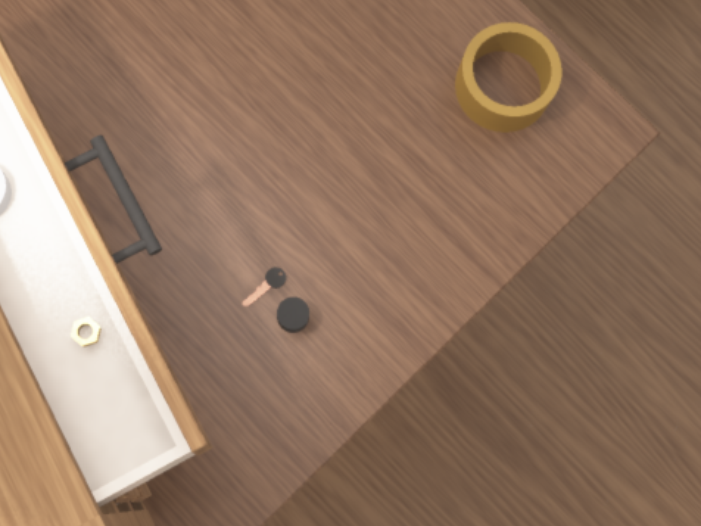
> What's the range from the camera to the cylinder near (293, 314) (cm)?
102.0cm
> The surface at (548, 5) vs the surface at (307, 313): is the first one nearer the camera? Yes or no?
no
> How far does the camera sit from the key near (267, 285) (cm)?
104.6cm
> The surface at (75, 229) is how far from the camera (cm)?
81.8cm
> Compute the depth difference, the surface at (633, 25) minus the surface at (258, 423). Measure in cm.
107.7cm
> Is the separation between the surface at (8, 432) and the camera under 56cm? Yes or no?
no
> Give the 3D distance separating the cylinder near (293, 314) and the key near (267, 285). Measure in cm.
4.6cm
> Please report the distance between the lens and the surface at (118, 254). Measure in cm.
83.2cm
